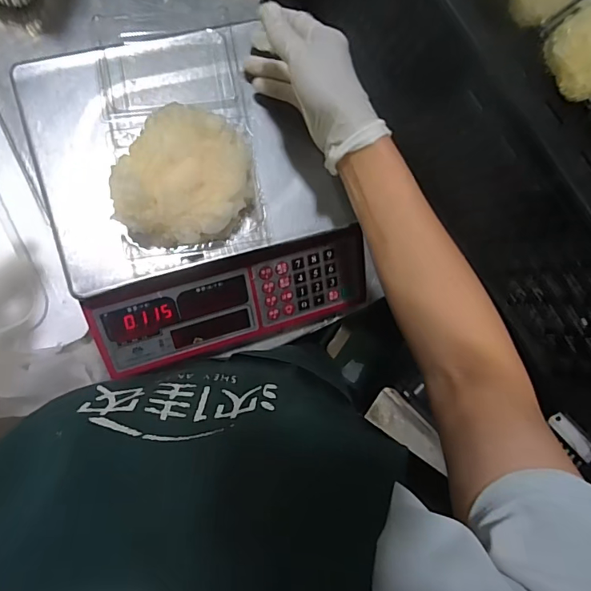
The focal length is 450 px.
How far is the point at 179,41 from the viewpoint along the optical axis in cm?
41.3

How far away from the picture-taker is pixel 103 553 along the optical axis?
0.214 metres

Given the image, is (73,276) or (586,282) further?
(586,282)

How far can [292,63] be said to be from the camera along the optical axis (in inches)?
13.30

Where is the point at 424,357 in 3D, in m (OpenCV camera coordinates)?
(0.103, 0.050, 0.377)

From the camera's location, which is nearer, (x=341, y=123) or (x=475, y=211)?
(x=341, y=123)

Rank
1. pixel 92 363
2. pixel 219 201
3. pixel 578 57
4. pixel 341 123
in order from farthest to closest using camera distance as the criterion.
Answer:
pixel 578 57, pixel 92 363, pixel 219 201, pixel 341 123

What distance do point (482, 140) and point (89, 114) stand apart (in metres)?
0.363

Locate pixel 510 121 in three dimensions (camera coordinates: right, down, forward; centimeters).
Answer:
(17.3, -14.3, 38.3)

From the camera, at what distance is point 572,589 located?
20.9 cm

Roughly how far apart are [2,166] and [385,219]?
40.1cm

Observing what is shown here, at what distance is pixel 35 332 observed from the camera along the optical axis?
0.447m

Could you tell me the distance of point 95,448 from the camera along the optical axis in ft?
0.876

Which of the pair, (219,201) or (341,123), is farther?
(219,201)

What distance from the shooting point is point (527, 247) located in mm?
470

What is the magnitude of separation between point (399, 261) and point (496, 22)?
1.470 feet

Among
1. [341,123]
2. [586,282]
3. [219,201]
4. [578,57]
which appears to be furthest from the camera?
[578,57]

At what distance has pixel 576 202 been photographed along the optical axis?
1.252ft

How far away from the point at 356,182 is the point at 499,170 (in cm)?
16.2

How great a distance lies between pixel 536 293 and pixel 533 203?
0.404ft

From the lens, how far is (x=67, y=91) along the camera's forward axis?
1.277 ft

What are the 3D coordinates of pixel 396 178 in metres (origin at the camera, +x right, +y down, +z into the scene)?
(0.074, -0.089, 0.344)

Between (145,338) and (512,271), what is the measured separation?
1.316 feet
